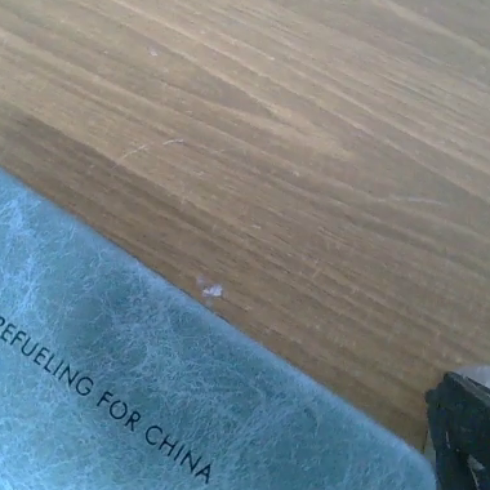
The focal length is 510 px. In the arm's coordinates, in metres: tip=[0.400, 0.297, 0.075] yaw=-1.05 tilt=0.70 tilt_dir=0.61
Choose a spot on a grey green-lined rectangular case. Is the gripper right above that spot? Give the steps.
Grey green-lined rectangular case: at (115, 406)
Going straight down, the gripper lands at: (201, 396)
Error right in the picture ~ -0.021 m
Error up in the picture ~ -0.003 m
Picture right, in the arm's axes = (cos(yaw), sin(yaw)) = (cos(-1.05), sin(-1.05)) = (0.498, -0.867)
Picture up, in the arm's axes = (-sin(yaw), cos(yaw)) = (0.867, 0.498)
Move = error right * picture right + error up * picture up = -0.021 * (0.498, -0.867) + (-0.003) * (0.867, 0.498) = (-0.013, 0.017) m
Target = tip + move = (0.400, 0.297) + (-0.013, 0.017) = (0.387, 0.314) m
Length of the move = sqrt((-0.013)**2 + 0.017**2) = 0.021 m
Lined up (within 0.02 m)? 0.021 >= 0.02, so no
